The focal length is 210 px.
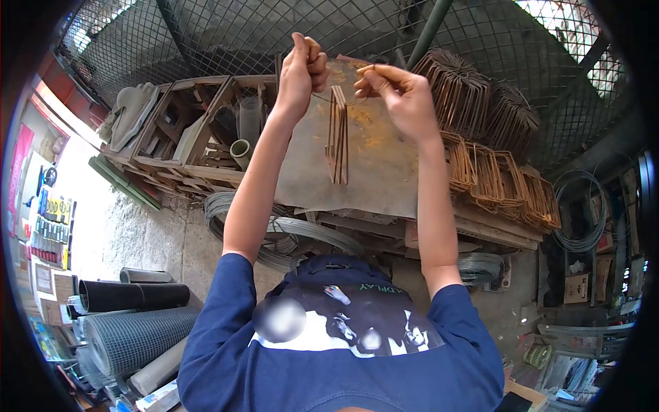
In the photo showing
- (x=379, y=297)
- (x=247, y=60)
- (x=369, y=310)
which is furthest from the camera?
(x=247, y=60)

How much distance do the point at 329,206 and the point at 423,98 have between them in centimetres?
34.5

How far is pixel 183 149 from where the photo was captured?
1091 mm

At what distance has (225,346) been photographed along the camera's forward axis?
0.170 meters

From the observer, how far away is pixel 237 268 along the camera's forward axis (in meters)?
0.278

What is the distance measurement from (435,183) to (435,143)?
0.056m

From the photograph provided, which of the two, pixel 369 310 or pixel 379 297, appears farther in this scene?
pixel 379 297

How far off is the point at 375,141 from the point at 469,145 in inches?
12.23

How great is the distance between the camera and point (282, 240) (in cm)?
141.2

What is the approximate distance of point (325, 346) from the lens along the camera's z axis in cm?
19.4

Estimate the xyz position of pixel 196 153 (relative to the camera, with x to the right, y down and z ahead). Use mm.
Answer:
(-629, -244, 819)

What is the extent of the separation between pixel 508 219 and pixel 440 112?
40.8 centimetres

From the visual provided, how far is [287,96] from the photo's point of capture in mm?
236

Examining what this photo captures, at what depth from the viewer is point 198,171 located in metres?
0.789

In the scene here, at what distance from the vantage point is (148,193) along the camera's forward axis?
1384 mm

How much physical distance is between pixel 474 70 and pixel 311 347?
835mm

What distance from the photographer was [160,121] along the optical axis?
0.908 metres

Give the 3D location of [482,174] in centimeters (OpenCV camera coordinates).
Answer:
(47.8, -9.9, 53.9)

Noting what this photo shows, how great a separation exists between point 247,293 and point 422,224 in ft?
0.955

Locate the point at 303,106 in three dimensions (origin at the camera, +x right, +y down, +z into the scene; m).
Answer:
(-0.037, -0.131, 0.257)

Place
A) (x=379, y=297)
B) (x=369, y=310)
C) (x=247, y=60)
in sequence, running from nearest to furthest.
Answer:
(x=369, y=310)
(x=379, y=297)
(x=247, y=60)

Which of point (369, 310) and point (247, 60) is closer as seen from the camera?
point (369, 310)
